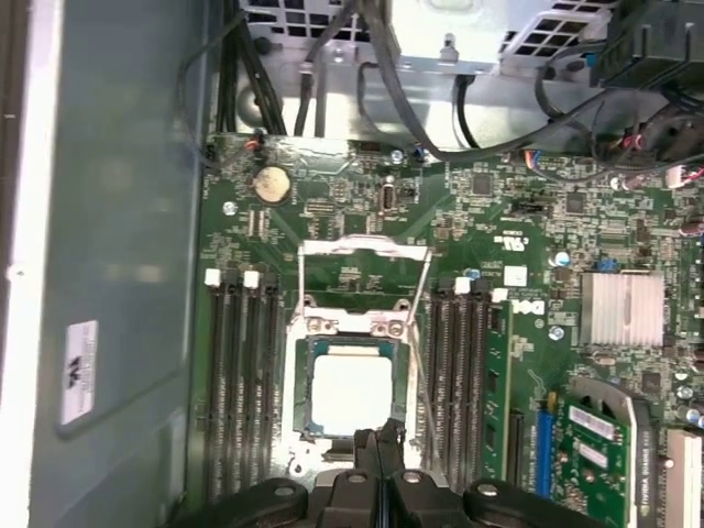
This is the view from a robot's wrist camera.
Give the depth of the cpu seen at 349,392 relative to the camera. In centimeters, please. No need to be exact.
Depth: 24 cm.
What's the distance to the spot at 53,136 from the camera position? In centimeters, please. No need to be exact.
The camera is 10 cm from the spot at 53,136.
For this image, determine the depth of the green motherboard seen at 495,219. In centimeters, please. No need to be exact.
It's 26 cm away.
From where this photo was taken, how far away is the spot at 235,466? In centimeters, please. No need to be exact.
Somewhere near 24 cm.
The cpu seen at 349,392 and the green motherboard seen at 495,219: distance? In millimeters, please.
Close to 132 mm.
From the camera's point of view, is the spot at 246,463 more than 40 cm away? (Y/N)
N
